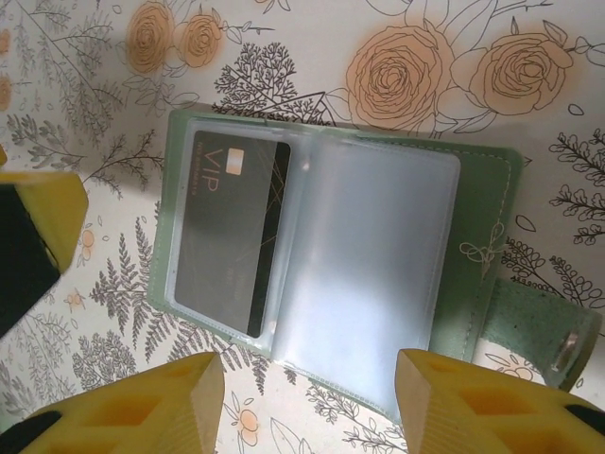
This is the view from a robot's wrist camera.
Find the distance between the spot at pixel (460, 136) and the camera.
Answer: 0.127 meters
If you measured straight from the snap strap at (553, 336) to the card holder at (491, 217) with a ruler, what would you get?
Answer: 0.041 meters
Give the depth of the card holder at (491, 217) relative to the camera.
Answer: 0.123 meters
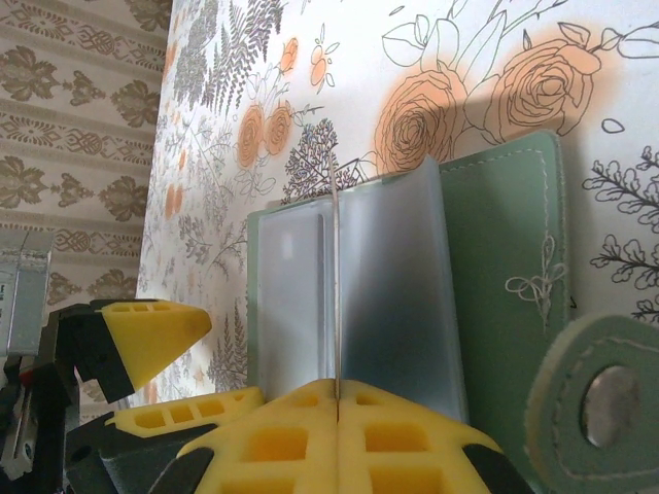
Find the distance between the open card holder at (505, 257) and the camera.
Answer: 0.091 meters
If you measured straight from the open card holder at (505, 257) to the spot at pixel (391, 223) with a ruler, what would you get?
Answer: 0.031 meters
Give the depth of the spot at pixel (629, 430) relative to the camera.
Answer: 0.062 meters
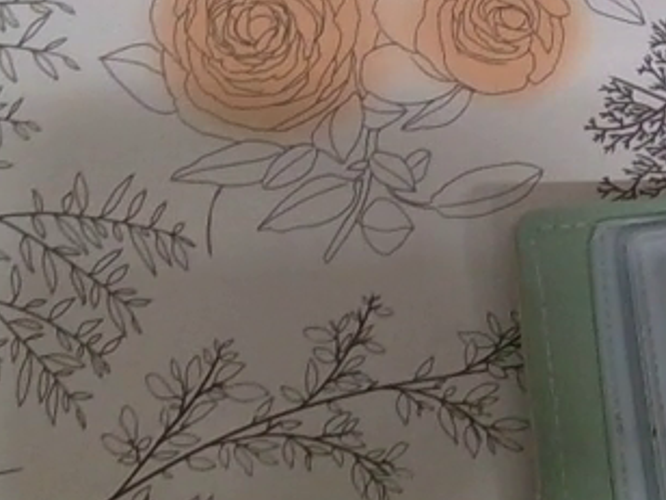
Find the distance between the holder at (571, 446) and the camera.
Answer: 0.135 meters
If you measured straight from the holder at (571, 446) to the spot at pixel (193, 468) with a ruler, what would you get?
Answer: 0.063 meters
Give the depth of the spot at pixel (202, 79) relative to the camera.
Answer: 0.150 meters
